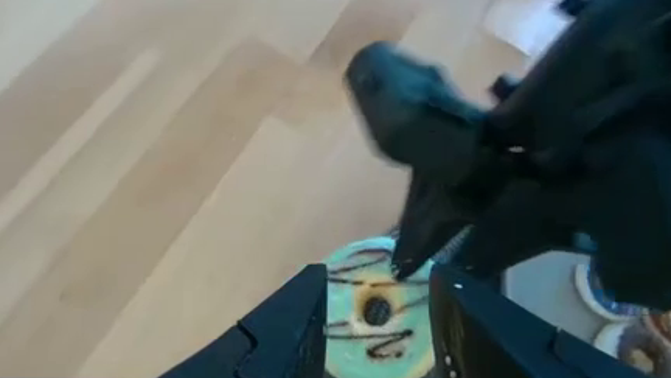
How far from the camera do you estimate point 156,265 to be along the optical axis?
0.950 feet

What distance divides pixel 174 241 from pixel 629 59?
244mm

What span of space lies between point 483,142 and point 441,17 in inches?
10.67

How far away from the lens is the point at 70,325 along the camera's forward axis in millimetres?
266

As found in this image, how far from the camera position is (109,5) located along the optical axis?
0.346 m

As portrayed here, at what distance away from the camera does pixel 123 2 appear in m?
0.350

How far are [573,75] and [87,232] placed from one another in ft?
0.852

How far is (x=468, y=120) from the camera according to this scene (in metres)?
0.177

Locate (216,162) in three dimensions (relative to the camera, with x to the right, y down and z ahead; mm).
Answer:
(-77, -17, 323)

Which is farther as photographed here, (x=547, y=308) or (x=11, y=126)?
(x=547, y=308)

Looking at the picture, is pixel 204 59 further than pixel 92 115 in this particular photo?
Yes

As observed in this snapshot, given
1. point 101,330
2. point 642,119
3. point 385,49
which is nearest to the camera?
point 642,119

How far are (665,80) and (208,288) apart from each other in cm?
24.0

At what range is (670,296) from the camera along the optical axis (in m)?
0.161

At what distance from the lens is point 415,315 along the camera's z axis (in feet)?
0.937

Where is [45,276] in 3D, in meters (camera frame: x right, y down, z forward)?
(-0.161, 0.048, 0.272)

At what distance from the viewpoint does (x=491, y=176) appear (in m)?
0.195

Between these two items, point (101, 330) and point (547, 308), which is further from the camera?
point (547, 308)

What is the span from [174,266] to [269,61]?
0.161 m

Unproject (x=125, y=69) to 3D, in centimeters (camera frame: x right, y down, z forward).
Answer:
(-14.0, -7.9, 33.1)

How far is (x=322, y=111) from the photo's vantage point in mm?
358

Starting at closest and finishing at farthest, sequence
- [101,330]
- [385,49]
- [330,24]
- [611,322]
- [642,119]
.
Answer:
[642,119], [385,49], [101,330], [611,322], [330,24]

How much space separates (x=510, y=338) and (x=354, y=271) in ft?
0.722
